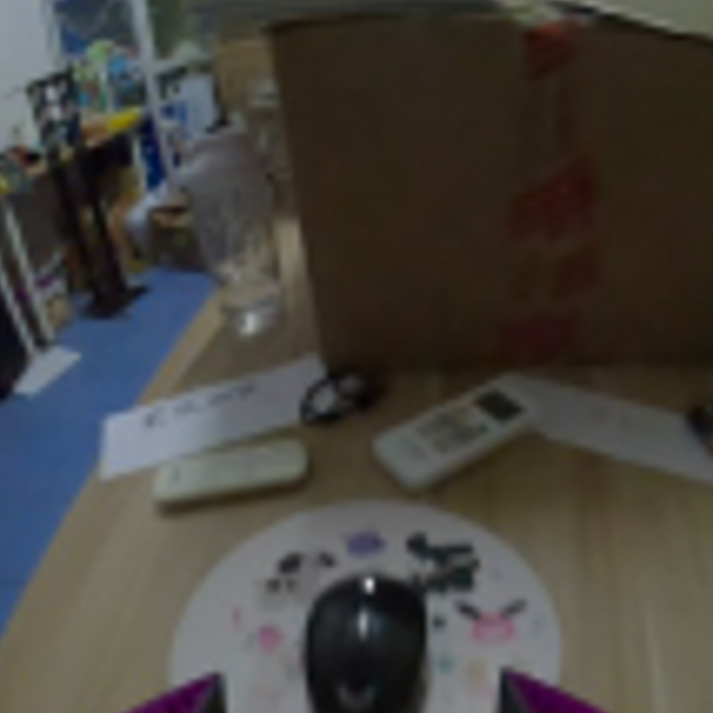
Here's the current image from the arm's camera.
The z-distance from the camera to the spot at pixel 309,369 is 56 cm.
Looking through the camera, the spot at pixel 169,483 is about 43 cm away.
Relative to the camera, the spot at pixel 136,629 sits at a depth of 33 cm.
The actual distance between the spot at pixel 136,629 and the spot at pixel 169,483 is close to 13 cm.
